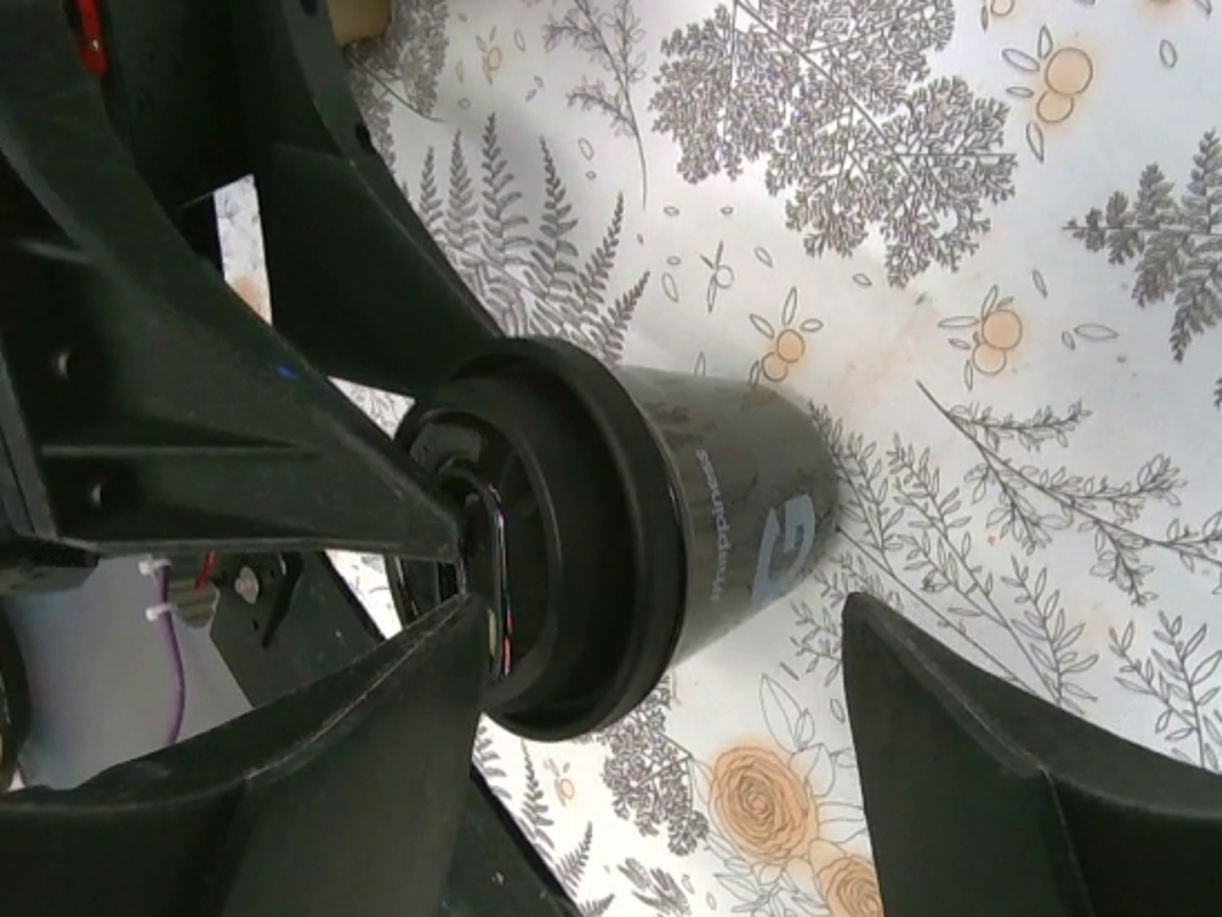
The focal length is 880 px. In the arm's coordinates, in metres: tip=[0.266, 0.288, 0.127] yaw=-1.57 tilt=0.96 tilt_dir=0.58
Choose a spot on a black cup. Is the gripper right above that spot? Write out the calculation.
Black cup: pixel (666, 499)
Where the gripper would land: (926, 536)
Gap right in the picture ≈ -0.018 m
Gap up in the picture ≈ 0.016 m
Picture right, in the arm's axes = (cos(yaw), sin(yaw)) = (cos(-1.57), sin(-1.57)) = (0.001, -1.000)
Picture up, in the arm's axes = (-sin(yaw), cos(yaw)) = (1.000, 0.001)
Move = gap right × picture right + gap up × picture up = -0.018 × (0.001, -1.000) + 0.016 × (1.000, 0.001) = (0.016, 0.018) m
Target = tip + move = (0.266, 0.288) + (0.016, 0.018) = (0.282, 0.306) m
Distance to move = √(0.016² + 0.018²) = 0.024 m
Lined up (within 0.02 m)? 0.024 ≥ 0.02, so no
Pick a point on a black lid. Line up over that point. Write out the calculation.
Black lid: pixel (533, 417)
Where the gripper would land: (926, 536)
Gap right in the picture ≈ -0.037 m
Gap up in the picture ≈ 0.033 m
Picture right, in the arm's axes = (cos(yaw), sin(yaw)) = (cos(-1.57), sin(-1.57)) = (0.001, -1.000)
Picture up, in the arm's axes = (-sin(yaw), cos(yaw)) = (1.000, 0.001)
Move = gap right × picture right + gap up × picture up = -0.037 × (0.001, -1.000) + 0.033 × (1.000, 0.001) = (0.033, 0.037) m
Target = tip + move = (0.266, 0.288) + (0.033, 0.037) = (0.299, 0.325) m
Distance to move = √(0.033² + 0.037²) = 0.050 m
Lined up before moving (within 0.02 m)? 0.050 ≥ 0.02, so no
